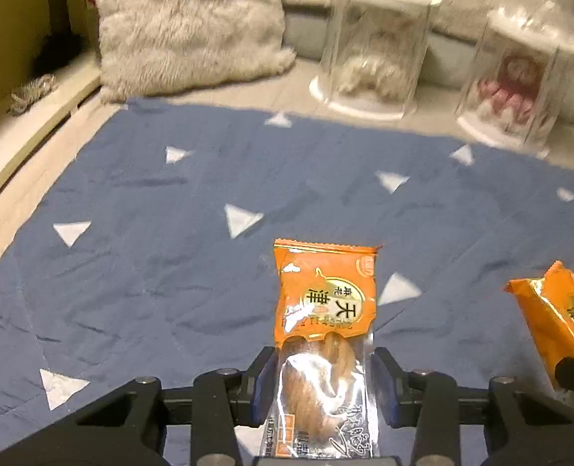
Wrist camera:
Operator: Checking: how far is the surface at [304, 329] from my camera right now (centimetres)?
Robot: Maybe 15.3 centimetres.
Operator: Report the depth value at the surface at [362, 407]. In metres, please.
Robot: It's roughly 0.130 metres from the lens.
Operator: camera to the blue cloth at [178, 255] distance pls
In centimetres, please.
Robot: The camera is 33.7 centimetres from the blue cloth at [178, 255].
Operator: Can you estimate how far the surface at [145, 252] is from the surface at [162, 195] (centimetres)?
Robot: Roughly 7.8 centimetres in a straight line.
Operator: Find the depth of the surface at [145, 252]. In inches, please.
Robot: 13.2 inches or so.
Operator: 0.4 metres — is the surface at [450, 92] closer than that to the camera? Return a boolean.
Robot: False
